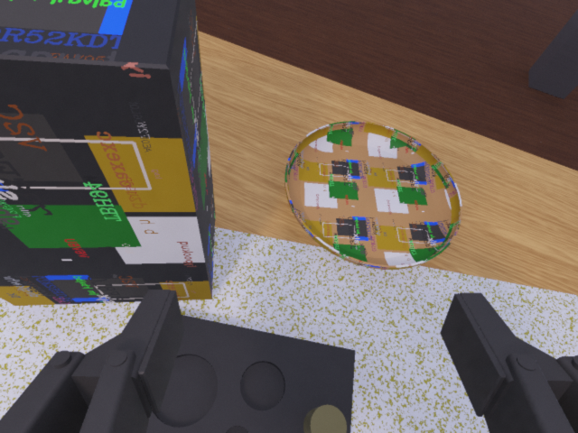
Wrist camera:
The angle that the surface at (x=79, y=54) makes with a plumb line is 89°.
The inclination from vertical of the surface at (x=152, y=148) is 0°.
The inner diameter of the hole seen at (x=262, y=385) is 3cm.
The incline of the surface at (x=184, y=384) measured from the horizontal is 0°.
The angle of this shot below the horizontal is 57°.
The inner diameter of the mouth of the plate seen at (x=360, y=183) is 15cm.
